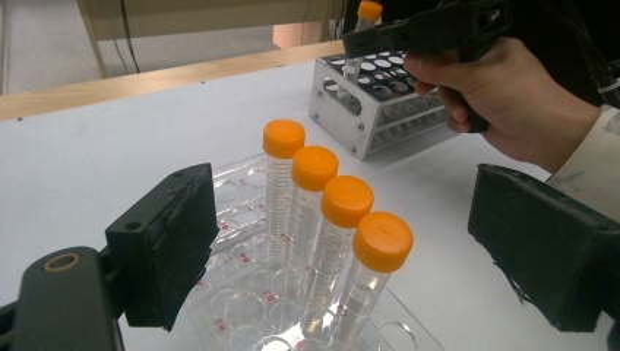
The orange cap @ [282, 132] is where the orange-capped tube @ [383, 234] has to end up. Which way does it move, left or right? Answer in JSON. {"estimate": "left"}
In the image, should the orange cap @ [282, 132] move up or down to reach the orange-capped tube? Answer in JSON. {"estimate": "down"}
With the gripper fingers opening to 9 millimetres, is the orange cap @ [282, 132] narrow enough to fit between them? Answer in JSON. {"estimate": false}
